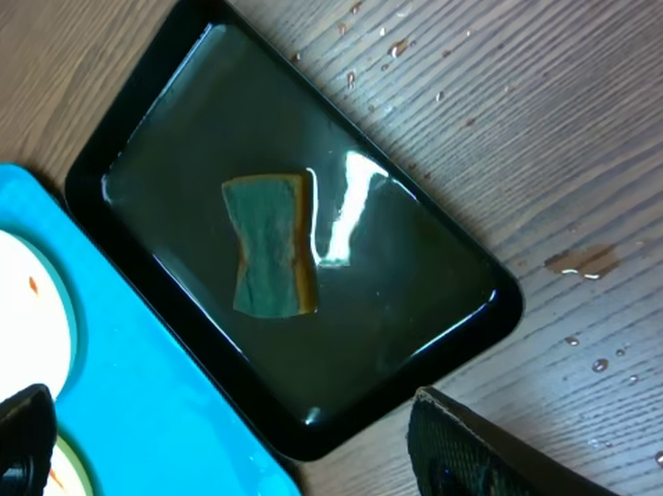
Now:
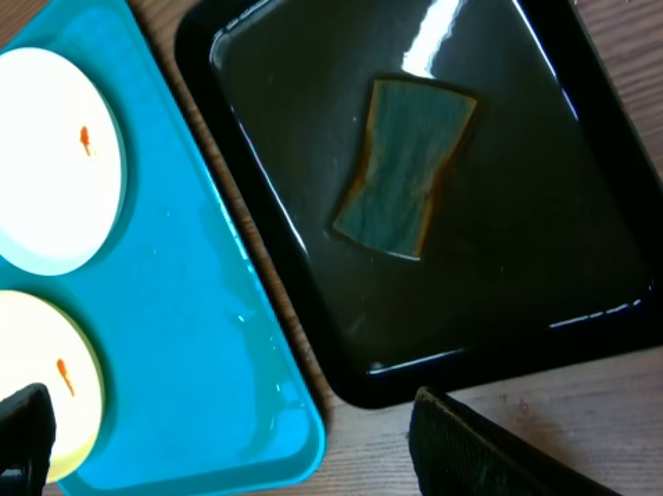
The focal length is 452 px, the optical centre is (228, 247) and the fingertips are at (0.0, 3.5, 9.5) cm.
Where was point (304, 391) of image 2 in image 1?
[269, 457]
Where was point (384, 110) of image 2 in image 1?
[234, 204]
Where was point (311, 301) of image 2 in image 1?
[243, 373]
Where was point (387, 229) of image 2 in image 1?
[271, 298]
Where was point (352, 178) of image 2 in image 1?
[237, 263]
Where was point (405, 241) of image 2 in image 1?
[288, 303]
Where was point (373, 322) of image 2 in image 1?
[298, 375]
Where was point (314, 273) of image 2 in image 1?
[237, 349]
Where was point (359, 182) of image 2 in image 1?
[241, 266]
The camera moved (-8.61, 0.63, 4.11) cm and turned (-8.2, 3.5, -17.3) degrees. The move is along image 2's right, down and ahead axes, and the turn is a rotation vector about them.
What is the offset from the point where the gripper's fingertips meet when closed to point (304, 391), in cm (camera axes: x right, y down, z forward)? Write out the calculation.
Match in image 1: (269, 457)
Lens distortion: small
With the camera's turn undone = (269, 457) rotated by (8.2, -3.5, 17.3) degrees = (189, 382)
Disparity in x = 189 − 304 = -115 px
Pixels from centre = 189 − 228 = -39 px
Depth = (focal length × move right − pixels from centre × move ahead) / disparity = (452 × (-8.61) − (-39) × 4.11) / (-115) = (-3891.72 − (-160.29)) / (-115) = -3731.43 / (-115) = 32.4 cm
Right of the camera = (x − centre x) × depth / focal length = (304 − 228) × 32.4 / 452 = 5.4 cm
Down from the camera = (y − centre y) × depth / focal length = (391 − 247) × 32.4 / 452 = 10.3 cm
From the fingertips = (right, down, depth) − fingertips = (5.4, 10.3, 32.4) − (0.0, 3.5, 9.5) = (5.4, 6.8, 22.9) cm
Would closing now pinch that exact spot? no
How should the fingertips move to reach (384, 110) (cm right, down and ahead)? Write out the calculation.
Match in image 1: (234, 204)
Lens distortion: small
With the camera's turn undone = (234, 204) rotated by (8.2, -3.5, 17.3) degrees = (229, 138)
Disparity in x = 229 − 384 = -155 px
Pixels from centre = 229 − 228 = 1 px
Depth = (focal length × move right − pixels from centre × move ahead) / disparity = (452 × (-8.61) − 1 × 4.11) / (-155) = (-3891.72 − 4.11) / (-155) = -3895.83 / (-155) = 25.1 cm
Right of the camera = (x − centre x) × depth / focal length = (384 − 228) × 25.1 / 452 = 8.7 cm
Down from the camera = (y − centre y) × depth / focal length = (110 − 247) × 25.1 / 452 = -7.6 cm
From the fingertips = (right, down, depth) − fingertips = (8.7, -7.6, 25.1) − (0.0, 3.5, 9.5) = (8.7, -11.1, 15.6) cm
Would closing now pinch that exact spot? no
